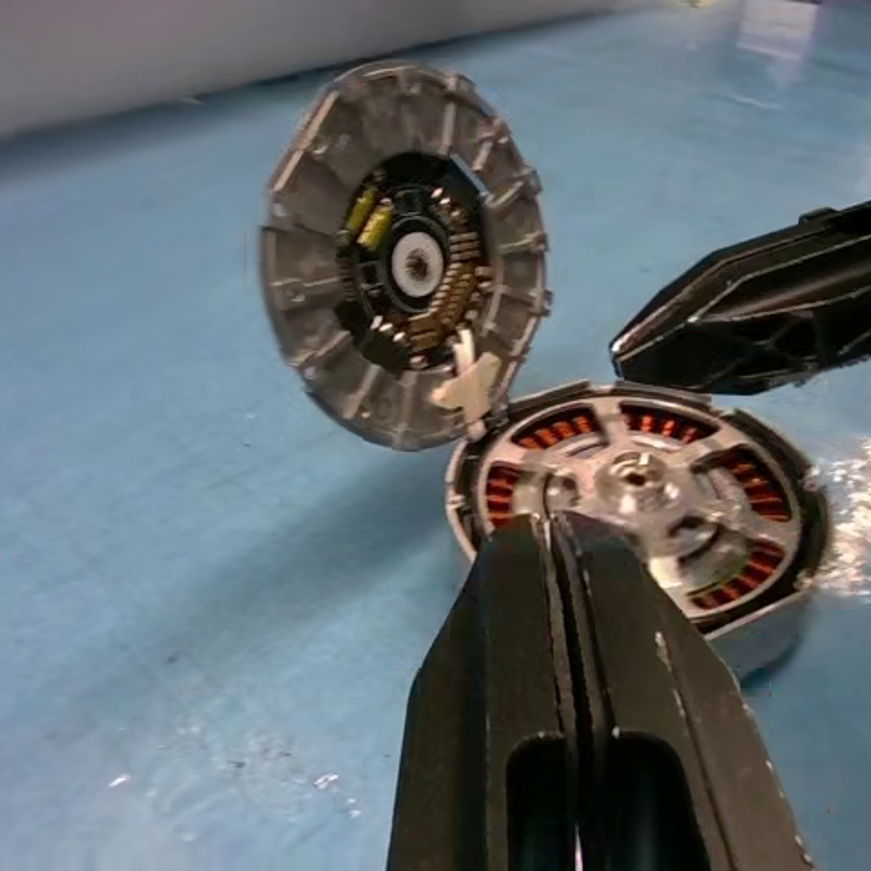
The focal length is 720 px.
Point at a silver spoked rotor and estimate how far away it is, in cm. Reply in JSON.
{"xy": [639, 487], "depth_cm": 17.8}
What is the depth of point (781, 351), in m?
0.147
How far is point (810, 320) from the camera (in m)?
0.144
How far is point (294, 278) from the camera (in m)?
0.144
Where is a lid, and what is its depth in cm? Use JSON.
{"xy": [403, 254], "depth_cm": 16.8}
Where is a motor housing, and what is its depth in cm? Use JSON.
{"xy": [752, 608], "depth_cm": 15.3}
